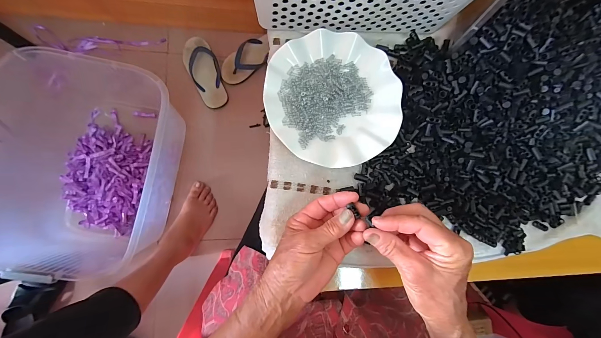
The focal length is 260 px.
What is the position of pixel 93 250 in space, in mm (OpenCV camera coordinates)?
(-627, 248, 784)

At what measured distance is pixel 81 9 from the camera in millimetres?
773

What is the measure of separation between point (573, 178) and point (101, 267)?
1.149 meters

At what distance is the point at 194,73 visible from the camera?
0.806m

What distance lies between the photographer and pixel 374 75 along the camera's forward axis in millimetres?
361

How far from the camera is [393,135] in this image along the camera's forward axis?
13.72 inches

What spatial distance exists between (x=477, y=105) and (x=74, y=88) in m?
0.998

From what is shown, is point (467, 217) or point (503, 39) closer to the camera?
point (503, 39)

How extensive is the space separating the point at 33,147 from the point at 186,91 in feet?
1.499

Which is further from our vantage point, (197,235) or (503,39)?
(197,235)

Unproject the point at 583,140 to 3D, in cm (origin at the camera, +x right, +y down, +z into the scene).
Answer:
(39.2, -3.9, 35.7)

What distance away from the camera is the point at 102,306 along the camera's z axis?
456mm

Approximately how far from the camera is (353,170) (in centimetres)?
35.9

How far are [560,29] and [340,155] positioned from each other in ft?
1.050

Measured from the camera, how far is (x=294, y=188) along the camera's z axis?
0.347 meters

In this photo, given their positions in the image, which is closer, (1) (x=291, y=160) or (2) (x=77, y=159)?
(1) (x=291, y=160)

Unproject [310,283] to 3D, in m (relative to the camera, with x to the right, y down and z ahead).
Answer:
(0.011, 0.124, 0.280)

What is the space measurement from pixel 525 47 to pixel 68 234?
1.080 metres

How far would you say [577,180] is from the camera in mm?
390

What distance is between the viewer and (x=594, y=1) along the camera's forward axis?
1.139ft

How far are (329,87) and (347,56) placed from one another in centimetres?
5.5

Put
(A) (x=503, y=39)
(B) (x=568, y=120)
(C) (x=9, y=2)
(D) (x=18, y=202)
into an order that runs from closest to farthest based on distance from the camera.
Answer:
1. (A) (x=503, y=39)
2. (B) (x=568, y=120)
3. (D) (x=18, y=202)
4. (C) (x=9, y=2)

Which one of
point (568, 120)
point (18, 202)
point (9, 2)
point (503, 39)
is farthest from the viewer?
point (9, 2)
